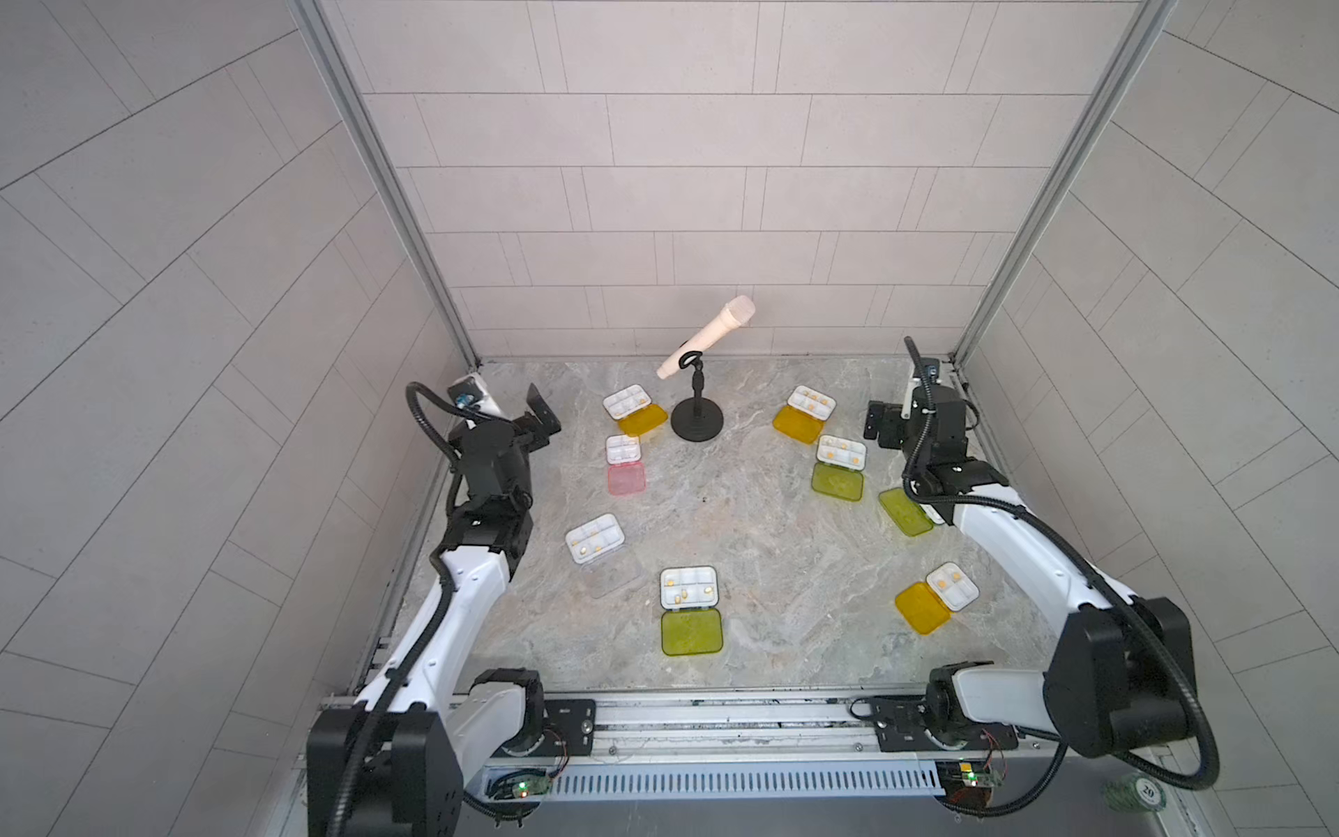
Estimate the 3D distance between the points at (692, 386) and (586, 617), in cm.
45.8
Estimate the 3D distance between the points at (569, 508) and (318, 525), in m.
0.384
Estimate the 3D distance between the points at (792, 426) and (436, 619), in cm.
78.9
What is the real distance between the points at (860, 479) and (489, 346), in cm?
89.3
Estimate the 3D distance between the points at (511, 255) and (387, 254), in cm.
22.0
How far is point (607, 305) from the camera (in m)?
1.153
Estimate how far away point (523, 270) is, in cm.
107.8
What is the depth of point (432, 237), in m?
1.010
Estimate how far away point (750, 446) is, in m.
1.069
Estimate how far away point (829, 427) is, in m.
1.104
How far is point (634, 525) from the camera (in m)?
0.950
